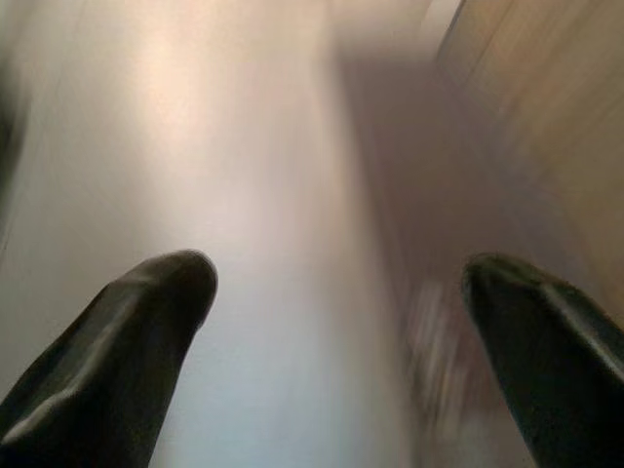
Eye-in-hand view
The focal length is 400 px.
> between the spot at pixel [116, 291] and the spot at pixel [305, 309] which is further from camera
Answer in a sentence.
It would be the spot at pixel [305, 309].
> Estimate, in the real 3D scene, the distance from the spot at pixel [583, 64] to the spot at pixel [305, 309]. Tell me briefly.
~86.5 centimeters
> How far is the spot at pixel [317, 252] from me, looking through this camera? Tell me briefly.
About 87.3 centimeters from the camera.
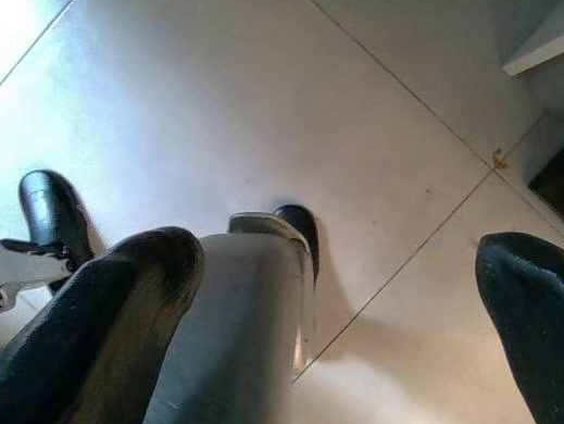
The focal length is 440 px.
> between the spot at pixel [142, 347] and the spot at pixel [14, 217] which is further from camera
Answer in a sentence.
It would be the spot at pixel [14, 217].
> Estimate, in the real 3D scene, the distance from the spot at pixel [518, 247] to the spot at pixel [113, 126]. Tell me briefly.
~62.5 centimeters
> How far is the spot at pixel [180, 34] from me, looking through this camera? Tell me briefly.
About 60.4 centimeters from the camera.
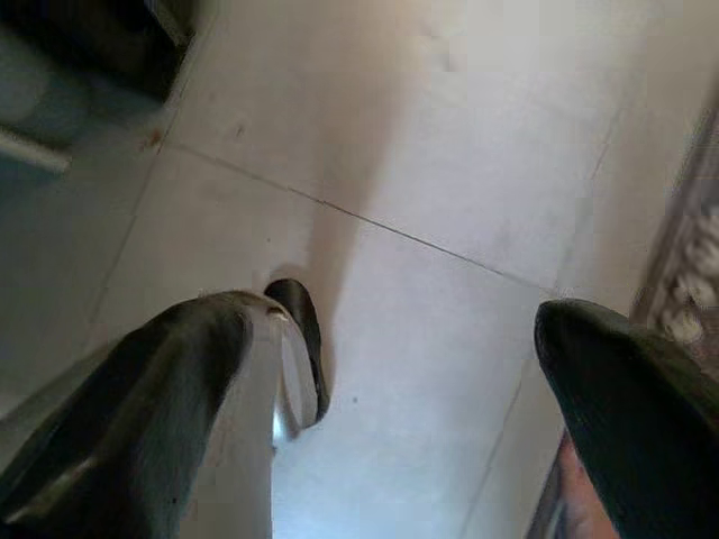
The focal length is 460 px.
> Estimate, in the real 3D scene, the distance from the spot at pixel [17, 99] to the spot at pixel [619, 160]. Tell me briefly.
~80.3 centimeters
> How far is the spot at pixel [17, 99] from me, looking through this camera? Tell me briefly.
About 50.8 centimeters from the camera.
